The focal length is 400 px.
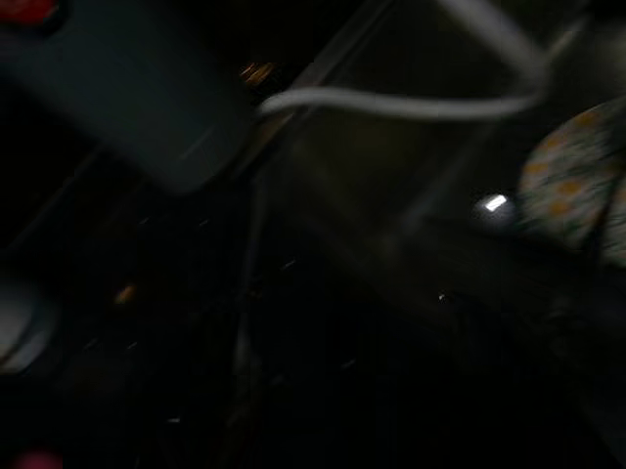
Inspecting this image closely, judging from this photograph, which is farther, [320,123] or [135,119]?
[320,123]

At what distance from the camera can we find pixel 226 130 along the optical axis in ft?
1.01

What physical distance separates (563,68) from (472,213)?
197mm

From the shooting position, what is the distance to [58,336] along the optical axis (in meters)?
0.33

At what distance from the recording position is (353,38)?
0.36m

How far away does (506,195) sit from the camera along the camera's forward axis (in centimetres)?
40.5

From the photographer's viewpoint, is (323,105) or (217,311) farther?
(323,105)

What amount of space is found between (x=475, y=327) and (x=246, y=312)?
0.238ft

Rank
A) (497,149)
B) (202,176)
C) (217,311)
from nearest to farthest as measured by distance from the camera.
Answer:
(217,311), (202,176), (497,149)

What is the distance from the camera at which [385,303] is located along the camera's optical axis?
0.14 metres

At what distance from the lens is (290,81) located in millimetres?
360

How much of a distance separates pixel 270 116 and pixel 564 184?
28.2cm

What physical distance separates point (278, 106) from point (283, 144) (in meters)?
0.03

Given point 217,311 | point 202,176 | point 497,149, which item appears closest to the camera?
point 217,311

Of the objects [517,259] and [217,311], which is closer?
[217,311]

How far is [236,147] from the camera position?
315 mm

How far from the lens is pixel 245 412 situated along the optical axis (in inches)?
3.13

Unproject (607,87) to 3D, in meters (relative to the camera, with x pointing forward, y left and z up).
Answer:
(0.407, -0.301, 0.153)

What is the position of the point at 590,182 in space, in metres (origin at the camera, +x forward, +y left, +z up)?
(0.363, -0.252, 0.049)

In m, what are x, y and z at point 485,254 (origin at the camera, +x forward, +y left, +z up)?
(0.389, -0.166, -0.018)

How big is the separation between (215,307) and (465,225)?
36.6 centimetres

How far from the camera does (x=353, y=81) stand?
0.37 m

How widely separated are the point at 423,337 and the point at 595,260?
0.31m
